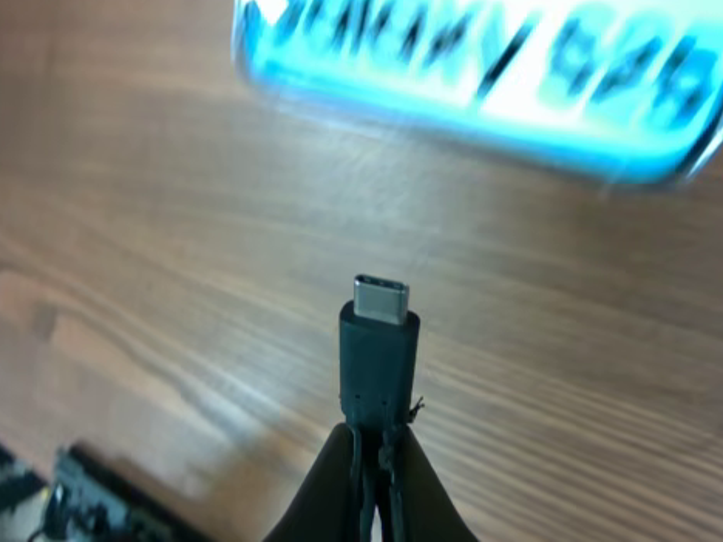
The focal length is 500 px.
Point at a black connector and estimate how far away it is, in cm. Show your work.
Location: (380, 325)
Opposite edges: (340, 354), (416, 354)
Apparent size = 416 - 340 = 76 px
Real size ~ 1.3 cm
Depth = focal length * real size / apparent size = 500 * 1.3 / 76 = 8.6 cm
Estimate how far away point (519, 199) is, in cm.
29.4
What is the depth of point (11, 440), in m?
0.558
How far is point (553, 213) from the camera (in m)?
0.285
